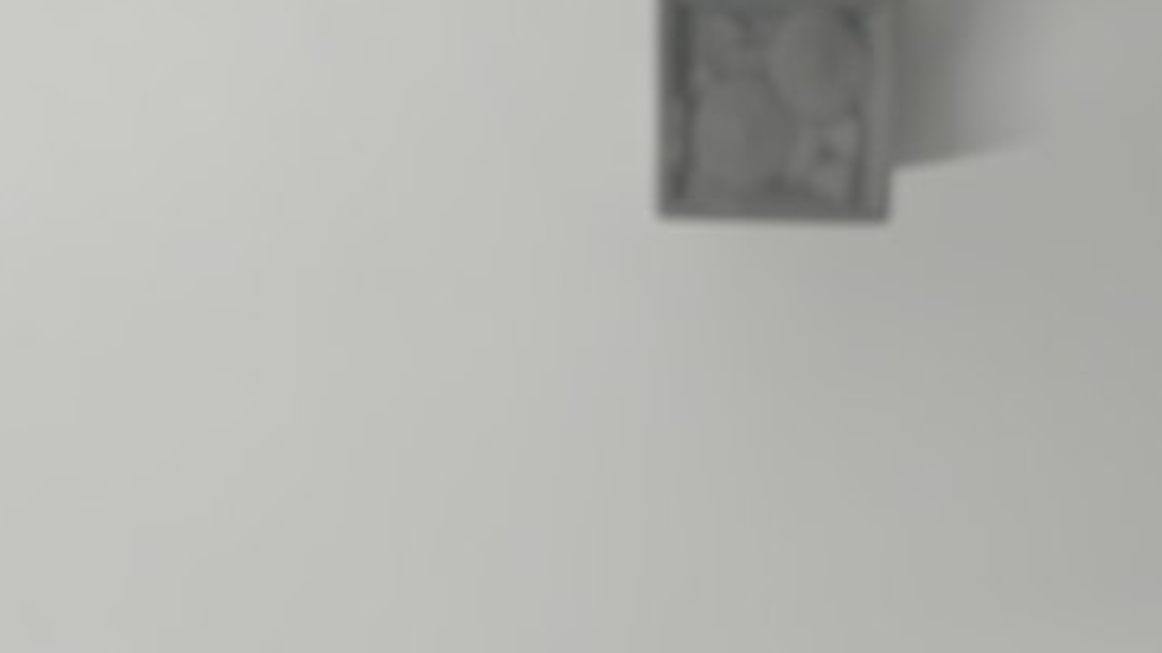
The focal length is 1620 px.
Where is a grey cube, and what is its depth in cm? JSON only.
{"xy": [779, 40], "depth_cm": 35.5}
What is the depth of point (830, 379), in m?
0.43
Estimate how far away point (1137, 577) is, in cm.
44.4
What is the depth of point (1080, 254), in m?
0.42
